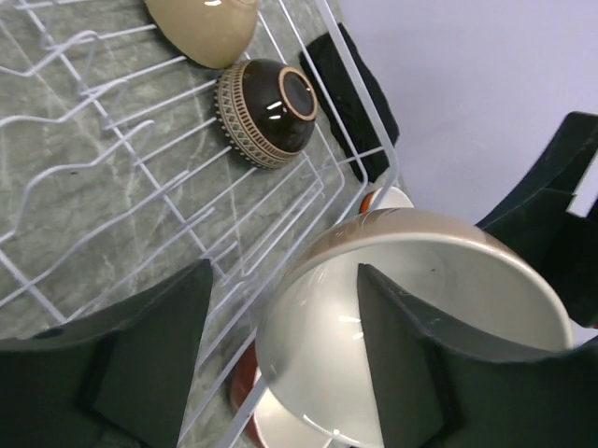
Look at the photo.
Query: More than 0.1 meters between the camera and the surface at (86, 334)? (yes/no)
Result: No
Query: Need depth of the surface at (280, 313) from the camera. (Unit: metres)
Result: Roughly 0.150 meters
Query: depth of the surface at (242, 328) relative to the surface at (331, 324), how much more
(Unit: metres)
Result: Roughly 0.178 meters
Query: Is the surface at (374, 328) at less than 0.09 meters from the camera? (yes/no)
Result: No
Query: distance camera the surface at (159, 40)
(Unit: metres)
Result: Roughly 0.339 meters
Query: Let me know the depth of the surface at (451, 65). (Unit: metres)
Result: Roughly 0.597 meters
